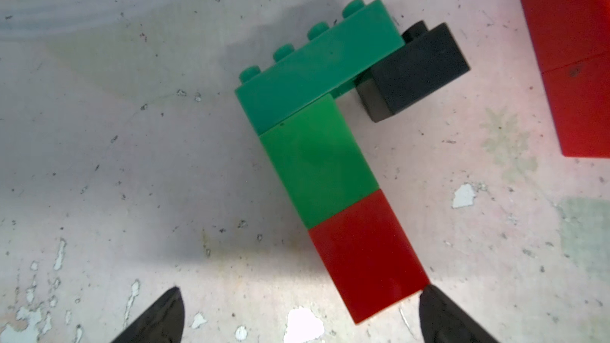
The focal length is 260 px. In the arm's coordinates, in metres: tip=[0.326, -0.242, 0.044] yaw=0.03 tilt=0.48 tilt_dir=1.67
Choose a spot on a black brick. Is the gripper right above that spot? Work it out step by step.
Black brick: pixel (417, 70)
Going straight down, the gripper lands at: (303, 254)
Offset right in the image ≈ 0.043 m
Offset up in the image ≈ 0.076 m
Image right, in the arm's axes = (cos(yaw), sin(yaw)) = (cos(0.03), sin(0.03)) = (1.000, 0.030)
Image up, in the arm's axes = (-sin(yaw), cos(yaw)) = (-0.030, 1.000)
Move = offset right * image right + offset up * image up = 0.043 * (1.000, 0.030) + 0.076 * (-0.030, 1.000) = (0.041, 0.077) m
Goal = tip + move = (0.326, -0.242) + (0.041, 0.077) = (0.367, -0.165) m
Distance to move = sqrt(0.041^2 + 0.077^2) = 0.087 m
Lined up (within 0.02 m)? 0.087 >= 0.02, so no
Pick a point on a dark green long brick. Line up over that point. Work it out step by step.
Dark green long brick: pixel (315, 67)
Going straight down, the gripper lands at: (303, 254)
Offset right in the image ≈ 0.005 m
Offset up in the image ≈ 0.077 m
Image right, in the arm's axes = (cos(yaw), sin(yaw)) = (cos(0.03), sin(0.03)) = (1.000, 0.030)
Image up, in the arm's axes = (-sin(yaw), cos(yaw)) = (-0.030, 1.000)
Move = offset right * image right + offset up * image up = 0.005 * (1.000, 0.030) + 0.077 * (-0.030, 1.000) = (0.003, 0.077) m
Goal = tip + move = (0.326, -0.242) + (0.003, 0.077) = (0.329, -0.165) m
Distance to move = sqrt(0.003^2 + 0.077^2) = 0.077 m
Lined up already (within 0.02 m)? 0.077 >= 0.02, so no
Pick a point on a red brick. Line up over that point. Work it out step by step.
Red brick: pixel (368, 252)
Going straight down, the gripper lands at: (303, 254)
Offset right in the image ≈ 0.024 m
Offset up in the image ≈ 0.015 m
Image right, in the arm's axes = (cos(yaw), sin(yaw)) = (cos(0.03), sin(0.03)) = (1.000, 0.030)
Image up, in the arm's axes = (-sin(yaw), cos(yaw)) = (-0.030, 1.000)
Move = offset right * image right + offset up * image up = 0.024 * (1.000, 0.030) + 0.015 * (-0.030, 1.000) = (0.024, 0.016) m
Goal = tip + move = (0.326, -0.242) + (0.024, 0.016) = (0.350, -0.226) m
Distance to move = sqrt(0.024^2 + 0.016^2) = 0.029 m
Lined up already (within 0.02 m)? 0.029 >= 0.02, so no
